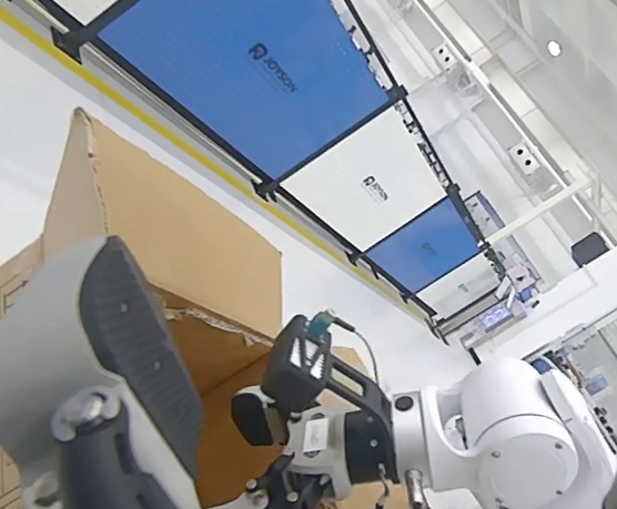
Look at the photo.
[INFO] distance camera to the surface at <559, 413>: 1.2 feet
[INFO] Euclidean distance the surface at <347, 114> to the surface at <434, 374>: 9.4 feet
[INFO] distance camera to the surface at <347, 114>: 11.0 feet
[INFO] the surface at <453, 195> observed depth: 14.8 feet
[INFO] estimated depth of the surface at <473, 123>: 29.0 feet
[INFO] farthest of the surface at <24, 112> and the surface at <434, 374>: The surface at <434, 374>
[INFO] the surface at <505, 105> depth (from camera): 28.7 feet
